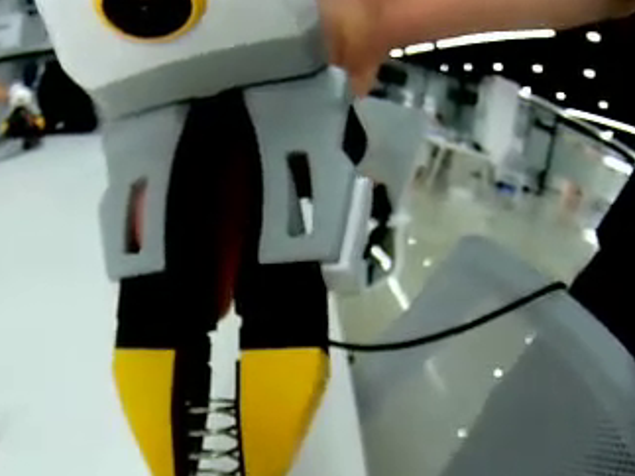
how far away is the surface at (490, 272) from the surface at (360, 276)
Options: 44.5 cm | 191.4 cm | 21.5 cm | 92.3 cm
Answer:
21.5 cm
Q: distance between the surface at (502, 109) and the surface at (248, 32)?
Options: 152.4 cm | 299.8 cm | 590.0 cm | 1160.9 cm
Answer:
590.0 cm
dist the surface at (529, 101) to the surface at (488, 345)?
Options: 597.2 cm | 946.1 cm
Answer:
597.2 cm
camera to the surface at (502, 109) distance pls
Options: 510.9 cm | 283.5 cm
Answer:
510.9 cm
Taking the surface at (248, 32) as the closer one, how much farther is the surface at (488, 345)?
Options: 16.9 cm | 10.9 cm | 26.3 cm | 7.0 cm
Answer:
16.9 cm
